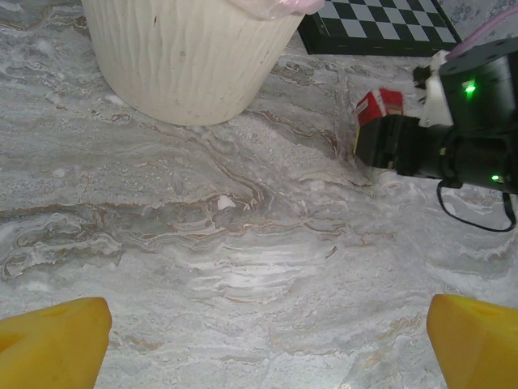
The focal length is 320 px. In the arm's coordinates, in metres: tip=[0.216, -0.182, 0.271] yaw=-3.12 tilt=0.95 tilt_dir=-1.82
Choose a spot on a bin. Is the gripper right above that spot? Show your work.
Bin: at (187, 66)
Spot straight below the gripper: (177, 339)
Error right in the picture ≈ -0.030 m (measured in the arm's xy plane; from this camera angle, the point appears right of the landing spot)
Error up in the picture ≈ 0.232 m
Picture right, in the arm's axes = (cos(yaw), sin(yaw)) = (cos(-3.12), sin(-3.12)) = (-1.000, -0.022)
Picture up, in the arm's axes = (-sin(yaw), cos(yaw)) = (0.022, -1.000)
Move = error right × picture right + error up × picture up = -0.030 × (-1.000, -0.022) + 0.232 × (0.022, -1.000) = (0.035, -0.231) m
Target = tip + move = (0.216, -0.182) + (0.035, -0.231) = (0.251, -0.413) m
Length of the move = √(0.035² + (-0.231)²) = 0.234 m
Lined up (within 0.02 m)? 0.234 ≥ 0.02, so no
